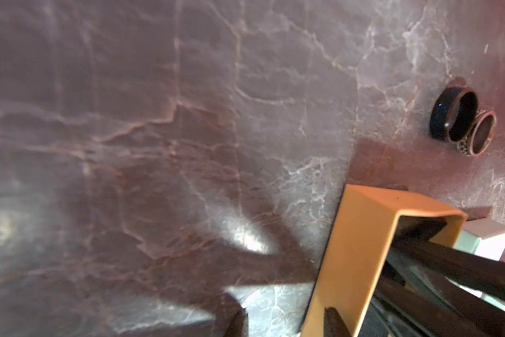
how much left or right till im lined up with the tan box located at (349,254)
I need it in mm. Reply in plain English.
Roughly 24 mm to the right.
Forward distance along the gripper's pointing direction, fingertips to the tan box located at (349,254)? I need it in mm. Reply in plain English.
8 mm.
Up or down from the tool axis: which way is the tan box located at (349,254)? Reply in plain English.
Move the gripper up.
